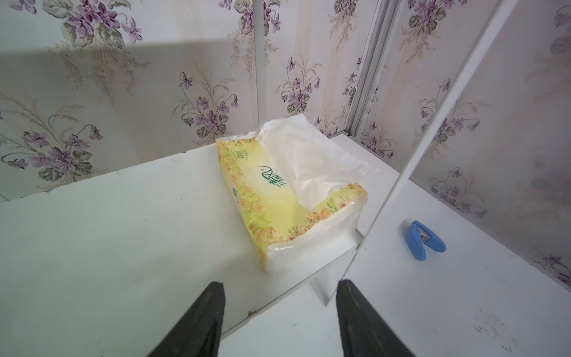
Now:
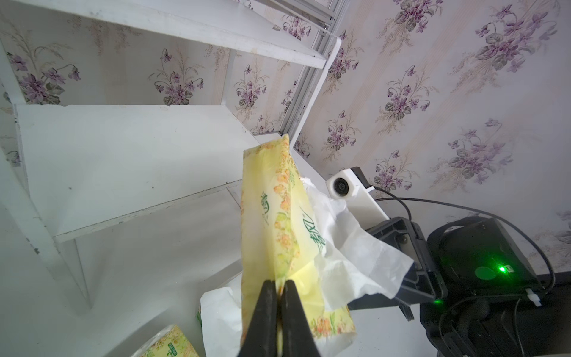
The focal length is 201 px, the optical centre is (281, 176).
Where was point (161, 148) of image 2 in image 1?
[154, 232]
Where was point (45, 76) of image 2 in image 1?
[68, 144]
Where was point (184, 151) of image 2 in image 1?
[189, 229]
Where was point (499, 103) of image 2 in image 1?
out of view
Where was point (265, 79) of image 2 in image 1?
[316, 70]
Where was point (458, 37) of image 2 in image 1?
out of view
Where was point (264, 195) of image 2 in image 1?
moved
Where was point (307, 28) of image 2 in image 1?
out of view
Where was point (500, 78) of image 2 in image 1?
out of view
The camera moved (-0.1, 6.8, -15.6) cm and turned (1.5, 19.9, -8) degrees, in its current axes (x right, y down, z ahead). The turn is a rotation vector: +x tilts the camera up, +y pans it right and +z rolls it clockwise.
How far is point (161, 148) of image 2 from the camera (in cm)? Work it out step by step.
Same point in image 1: (154, 232)
Lens distortion: small
Corrected for the turn = (154, 232) rotated by (-1.5, -19.9, 8) degrees = (9, 229)
Disparity in x = 9 − 161 = -152 px
Pixels from centre = 9 − 281 = -272 px
Depth = (focal length × move right − pixels from centre × move ahead) ÷ disparity = (201 × (-0.1) − (-272) × (-15.6)) ÷ (-152) = (-20.1 − 4243.2) ÷ (-152) = -4263.3 ÷ (-152) = 28.0 cm
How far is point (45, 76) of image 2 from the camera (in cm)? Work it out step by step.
Same point in image 1: (68, 144)
Lens distortion: small, but non-square pixels can throw off triangulation
Depth by eye ≈ 33.4 cm
